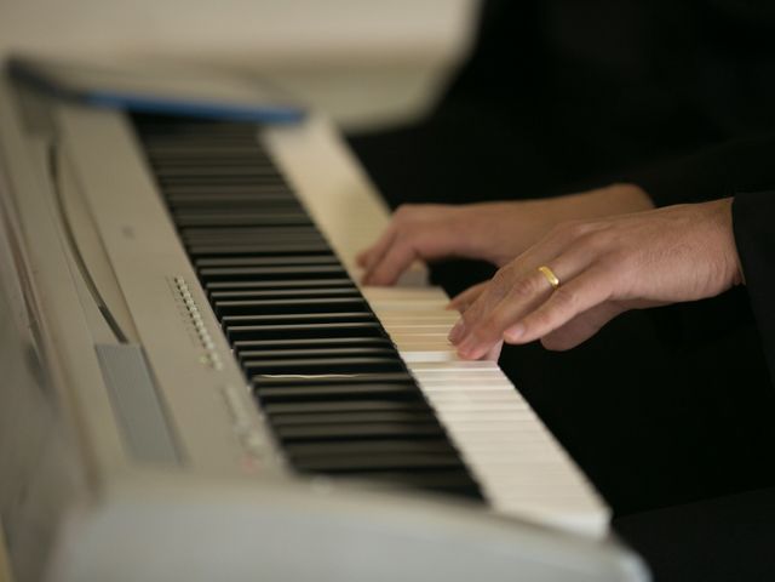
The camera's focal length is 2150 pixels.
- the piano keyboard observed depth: 2.12 meters
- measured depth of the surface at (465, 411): 1.97 meters
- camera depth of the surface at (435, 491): 1.83 meters
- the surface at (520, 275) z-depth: 2.08 meters
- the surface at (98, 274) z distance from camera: 2.21 meters
